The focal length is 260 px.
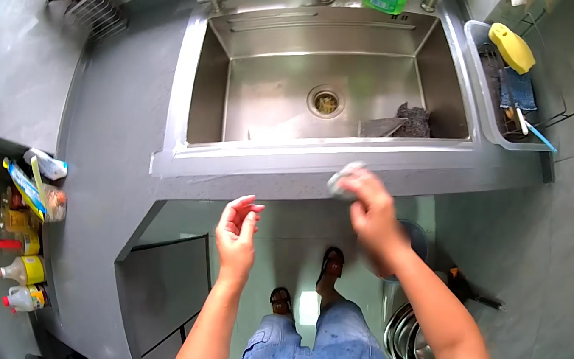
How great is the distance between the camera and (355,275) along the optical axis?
1.212 metres

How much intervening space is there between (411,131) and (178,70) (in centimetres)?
64.3

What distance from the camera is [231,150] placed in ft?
1.722

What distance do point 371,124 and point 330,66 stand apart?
0.663 metres

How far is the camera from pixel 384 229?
381 mm

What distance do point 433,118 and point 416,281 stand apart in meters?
0.538

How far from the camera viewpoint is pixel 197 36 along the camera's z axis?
577mm

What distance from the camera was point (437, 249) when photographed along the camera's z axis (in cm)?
114.1

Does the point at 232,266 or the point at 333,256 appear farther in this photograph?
the point at 333,256

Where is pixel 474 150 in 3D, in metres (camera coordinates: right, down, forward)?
(0.416, -0.064, 0.471)

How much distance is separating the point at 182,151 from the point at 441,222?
115.4cm

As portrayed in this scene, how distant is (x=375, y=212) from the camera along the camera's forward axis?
39.3cm

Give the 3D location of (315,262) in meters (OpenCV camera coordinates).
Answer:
(0.143, 0.439, 1.334)

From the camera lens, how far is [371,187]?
407mm

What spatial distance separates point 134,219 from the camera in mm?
536

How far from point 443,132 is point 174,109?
2.430 ft

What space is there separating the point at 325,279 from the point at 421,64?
3.276 ft

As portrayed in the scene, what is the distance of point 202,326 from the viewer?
0.342m

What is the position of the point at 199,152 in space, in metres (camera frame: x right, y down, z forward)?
(-0.184, -0.055, 0.527)
